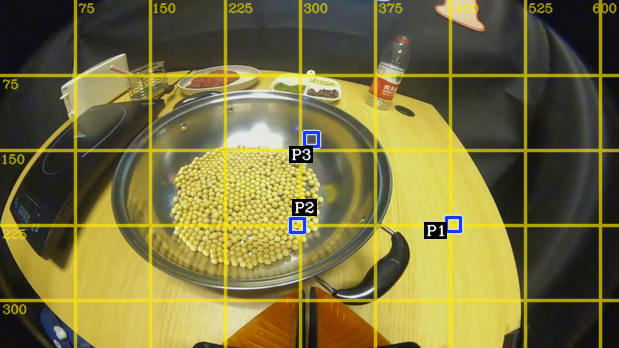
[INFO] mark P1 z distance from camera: 24.6 cm
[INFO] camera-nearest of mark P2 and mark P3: mark P2
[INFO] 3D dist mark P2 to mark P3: 12.4 cm
